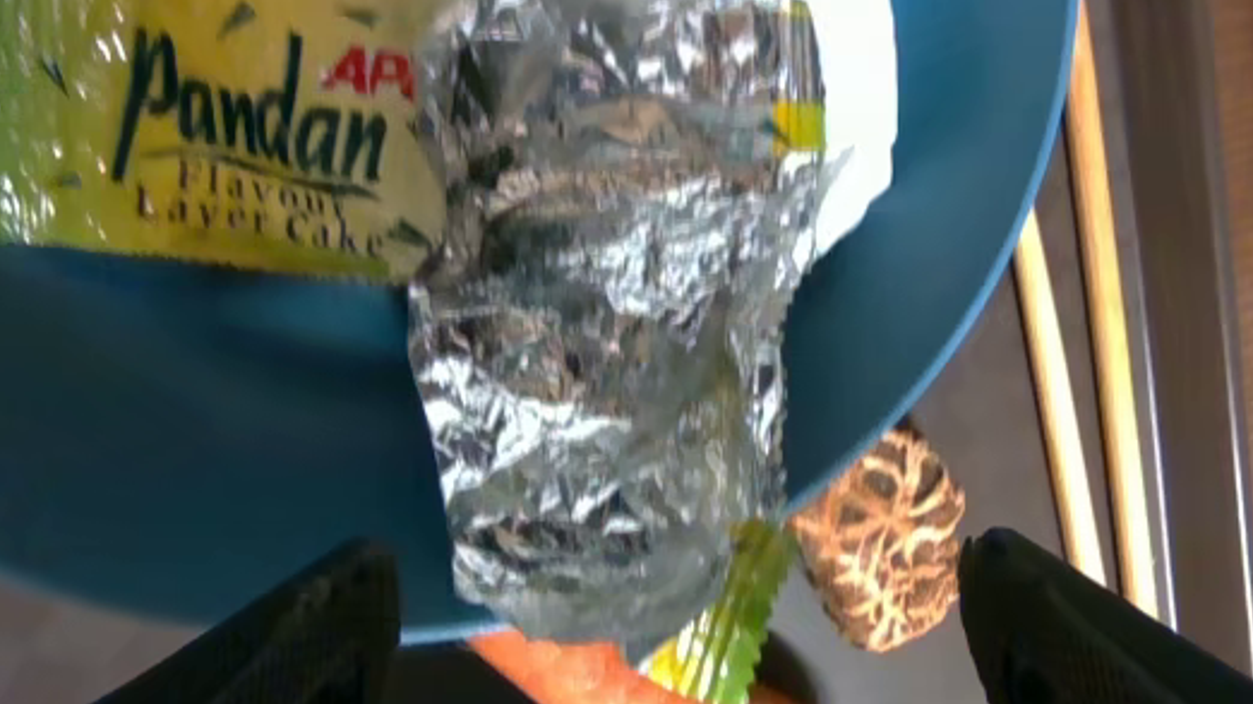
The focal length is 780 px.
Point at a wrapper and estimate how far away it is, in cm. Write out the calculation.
Pixel: (620, 126)
Edges: (415, 311), (779, 324)
Span in pixels = √((779 - 415)² + (324 - 311)²) = 364 px
Real span ≈ 5.3 cm
Distance = focal length · real span / span in pixels = 780 · 5.3 / 364 = 11.4 cm
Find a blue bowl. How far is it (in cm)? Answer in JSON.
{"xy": [166, 436], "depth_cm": 11.5}
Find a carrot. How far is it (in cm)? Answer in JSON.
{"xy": [577, 678], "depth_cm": 14.0}
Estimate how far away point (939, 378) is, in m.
0.187
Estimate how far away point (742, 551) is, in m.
0.107
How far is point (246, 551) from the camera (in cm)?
10.5
